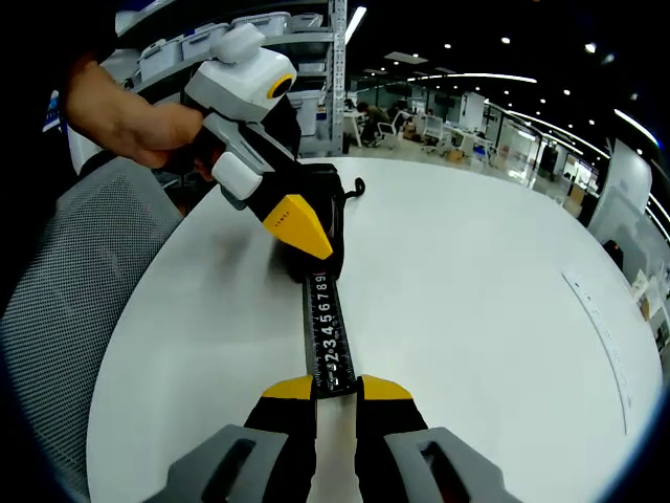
30 cm — is the blade @ (328, 335) closer than that to the camera? True or false?
True

Is the case @ (326, 210) less than 40 cm out from the lens? True or false?
True

Would you say point (461, 347) or point (396, 198) is farther from the camera? Reply in plain English.
My answer is point (396, 198).

Tell me the distance from the camera to point (302, 206). Use centimetres. Roughly is fine. Reply in plain English.
About 14 cm from the camera.

